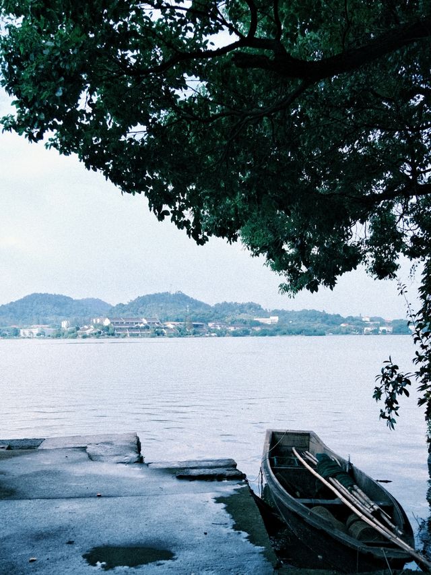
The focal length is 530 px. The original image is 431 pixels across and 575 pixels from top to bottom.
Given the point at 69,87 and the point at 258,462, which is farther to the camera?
the point at 258,462

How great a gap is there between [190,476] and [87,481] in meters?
1.31

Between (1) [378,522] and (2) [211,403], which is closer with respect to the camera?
(1) [378,522]

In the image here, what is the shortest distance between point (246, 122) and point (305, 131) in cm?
170

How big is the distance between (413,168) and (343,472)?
499 centimetres

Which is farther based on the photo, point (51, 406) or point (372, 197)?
point (51, 406)

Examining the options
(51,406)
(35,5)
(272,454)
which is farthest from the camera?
(51,406)

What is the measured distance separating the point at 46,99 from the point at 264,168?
311 centimetres

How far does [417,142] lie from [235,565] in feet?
22.3

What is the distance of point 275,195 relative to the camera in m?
7.79

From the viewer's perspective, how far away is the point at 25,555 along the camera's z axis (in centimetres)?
437

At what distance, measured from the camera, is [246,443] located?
59.6 feet

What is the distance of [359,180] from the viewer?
356 inches

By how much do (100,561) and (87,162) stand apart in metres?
4.76

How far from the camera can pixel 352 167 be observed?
28.6 ft

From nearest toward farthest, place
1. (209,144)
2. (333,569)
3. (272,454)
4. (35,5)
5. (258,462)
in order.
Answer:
1. (35,5)
2. (333,569)
3. (209,144)
4. (272,454)
5. (258,462)

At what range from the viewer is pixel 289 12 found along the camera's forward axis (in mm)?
6215

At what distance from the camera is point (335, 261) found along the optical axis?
1134 centimetres

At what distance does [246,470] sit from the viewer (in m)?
14.3

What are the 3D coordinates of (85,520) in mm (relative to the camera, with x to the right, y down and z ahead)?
(-1274, 2271, 5219)

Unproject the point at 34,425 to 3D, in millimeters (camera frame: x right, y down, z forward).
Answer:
(-7657, 5818, 22609)

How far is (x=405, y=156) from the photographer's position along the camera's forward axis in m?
8.82

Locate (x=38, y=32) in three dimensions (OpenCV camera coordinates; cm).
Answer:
(-198, -285, 597)
